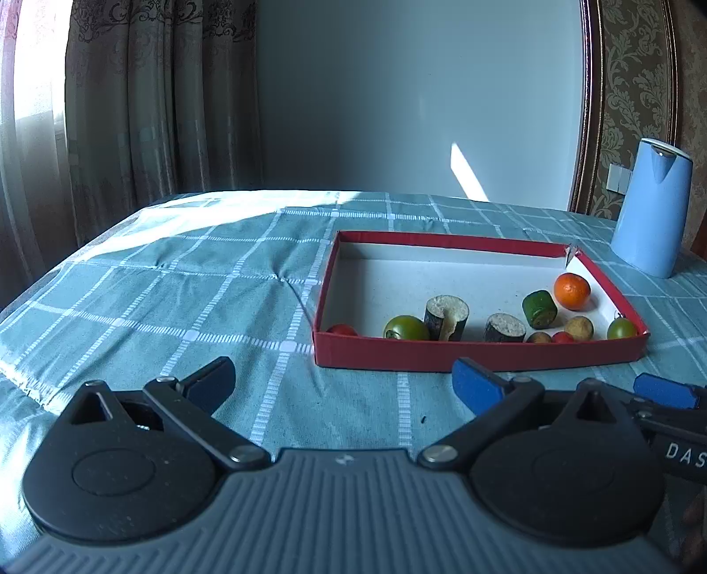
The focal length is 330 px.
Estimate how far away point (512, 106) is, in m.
0.869
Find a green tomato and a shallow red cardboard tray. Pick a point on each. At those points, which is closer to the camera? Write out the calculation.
Green tomato: at (408, 327), depth ≈ 22.8 cm
Shallow red cardboard tray: at (371, 280), depth ≈ 34.1 cm
Comparison: 22.8 < 34.1
Answer: green tomato
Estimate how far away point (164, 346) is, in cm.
24.2
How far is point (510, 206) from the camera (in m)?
0.626
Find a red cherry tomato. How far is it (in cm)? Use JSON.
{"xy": [560, 337], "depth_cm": 22.4}
